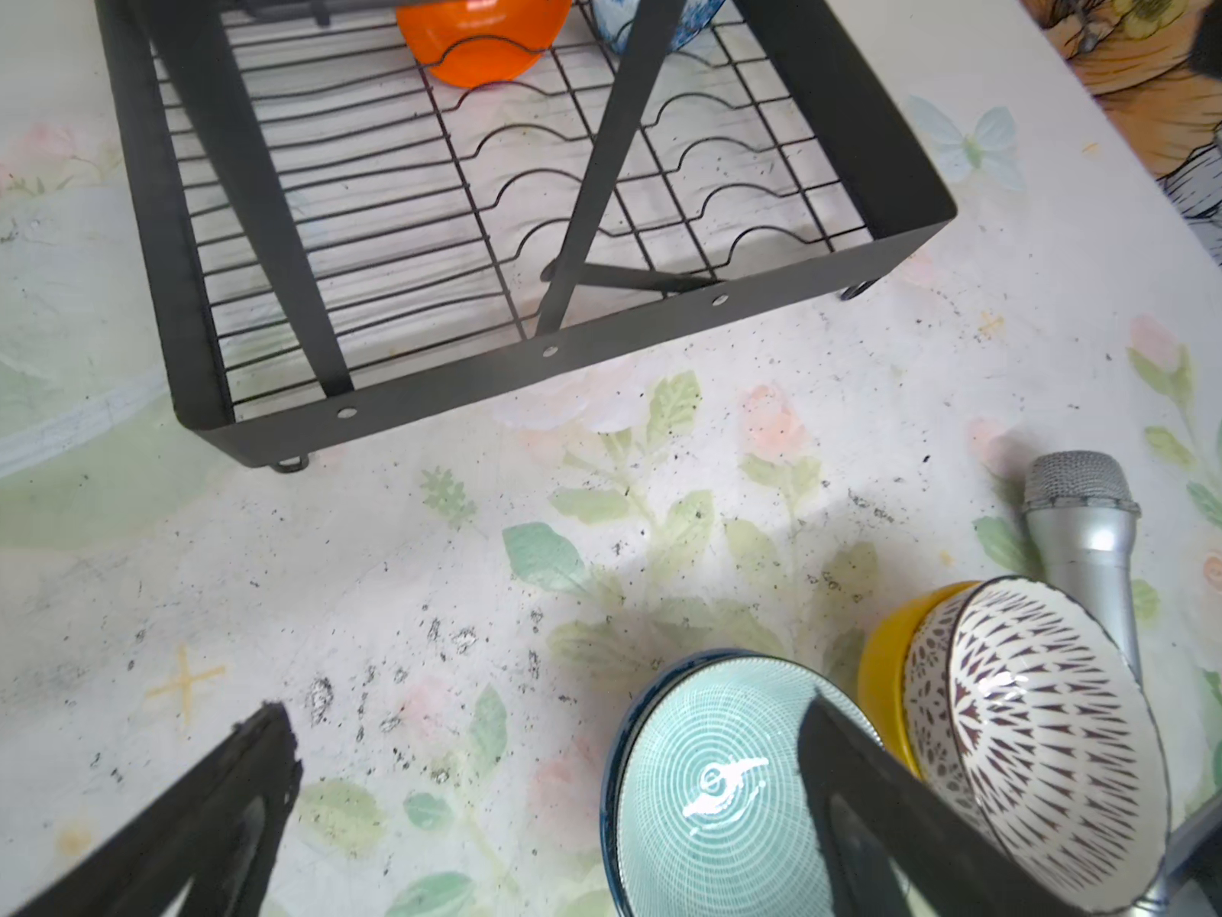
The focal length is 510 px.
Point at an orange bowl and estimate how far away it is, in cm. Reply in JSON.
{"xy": [442, 36], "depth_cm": 32.2}
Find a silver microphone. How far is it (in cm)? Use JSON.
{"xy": [1084, 513], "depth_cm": 28.8}
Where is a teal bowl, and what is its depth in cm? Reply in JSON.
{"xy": [707, 832], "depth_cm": 22.4}
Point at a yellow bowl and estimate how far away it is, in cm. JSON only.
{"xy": [885, 651], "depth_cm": 24.2}
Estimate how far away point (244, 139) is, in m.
0.107
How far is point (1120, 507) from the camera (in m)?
0.283
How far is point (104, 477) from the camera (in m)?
0.253
